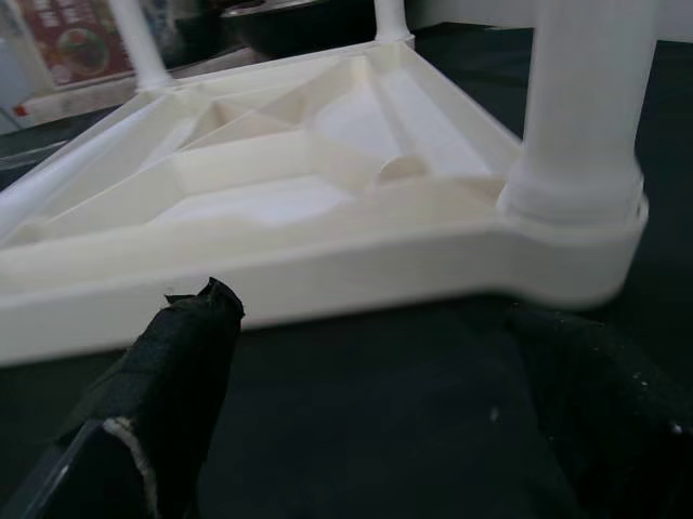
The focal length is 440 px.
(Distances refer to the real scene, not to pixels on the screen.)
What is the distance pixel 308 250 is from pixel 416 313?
4.9 cm

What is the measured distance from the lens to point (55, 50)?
883mm

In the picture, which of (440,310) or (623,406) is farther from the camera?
(440,310)

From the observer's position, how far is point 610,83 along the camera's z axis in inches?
5.15

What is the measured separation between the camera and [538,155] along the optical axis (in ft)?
0.50

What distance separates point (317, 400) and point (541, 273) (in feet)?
0.30

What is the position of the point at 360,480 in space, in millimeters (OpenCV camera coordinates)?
(3, 61, 121)

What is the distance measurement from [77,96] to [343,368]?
100.0 centimetres

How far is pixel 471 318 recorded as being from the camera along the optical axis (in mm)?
167

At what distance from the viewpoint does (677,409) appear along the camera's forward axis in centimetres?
5.9

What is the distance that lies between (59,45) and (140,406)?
1.09 meters

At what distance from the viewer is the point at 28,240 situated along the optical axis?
0.20 metres

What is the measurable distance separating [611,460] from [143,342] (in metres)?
0.08

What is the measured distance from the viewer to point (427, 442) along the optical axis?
12.8 centimetres

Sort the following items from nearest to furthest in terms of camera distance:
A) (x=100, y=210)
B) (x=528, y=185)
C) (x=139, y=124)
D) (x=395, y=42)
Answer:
1. (x=528, y=185)
2. (x=100, y=210)
3. (x=139, y=124)
4. (x=395, y=42)

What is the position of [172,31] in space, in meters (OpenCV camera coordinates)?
(-0.362, -0.470, 0.902)

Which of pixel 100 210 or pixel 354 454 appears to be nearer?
pixel 354 454

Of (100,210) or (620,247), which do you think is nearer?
(620,247)

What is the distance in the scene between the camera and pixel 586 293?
0.16m

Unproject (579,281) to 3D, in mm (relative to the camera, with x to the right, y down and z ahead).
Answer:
(83, 8, 157)

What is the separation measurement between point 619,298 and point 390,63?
365mm

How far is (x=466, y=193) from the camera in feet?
0.56

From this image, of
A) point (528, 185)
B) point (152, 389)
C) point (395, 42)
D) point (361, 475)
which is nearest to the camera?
point (152, 389)
